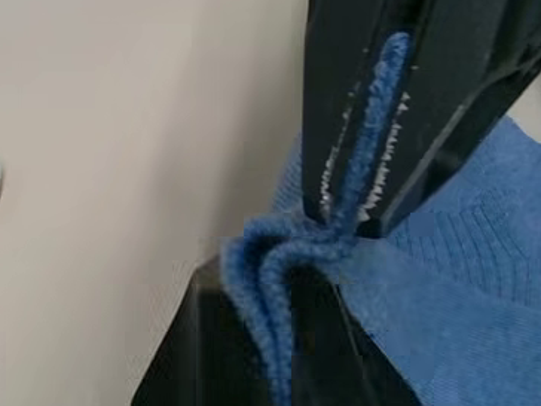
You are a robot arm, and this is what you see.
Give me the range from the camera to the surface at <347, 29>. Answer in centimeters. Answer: 7.2 centimeters.
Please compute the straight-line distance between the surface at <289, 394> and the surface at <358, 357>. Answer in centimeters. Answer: 0.9 centimeters.
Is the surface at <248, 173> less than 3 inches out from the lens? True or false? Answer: False.
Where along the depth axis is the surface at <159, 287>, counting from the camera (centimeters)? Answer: 17.4 centimeters.
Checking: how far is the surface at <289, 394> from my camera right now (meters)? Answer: 0.065 meters.
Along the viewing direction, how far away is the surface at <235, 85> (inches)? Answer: 9.1 inches.
